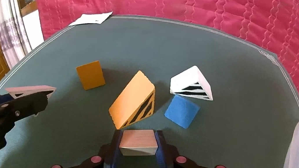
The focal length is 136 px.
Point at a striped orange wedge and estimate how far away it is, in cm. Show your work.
Pixel: (130, 99)
Endpoints: (120, 93), (149, 116)
Apparent span = sqrt((149 - 120)^2 + (116 - 93)^2) = 37 px
Actual span ≈ 3.9 cm
Distance from the camera = focal length * actual span / apparent span = 136 * 3.9 / 37 = 14.3 cm
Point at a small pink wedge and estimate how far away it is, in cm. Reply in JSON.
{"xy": [138, 139], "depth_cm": 10.8}
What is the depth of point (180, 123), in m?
0.135
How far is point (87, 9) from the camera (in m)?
0.451
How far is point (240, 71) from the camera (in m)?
0.202
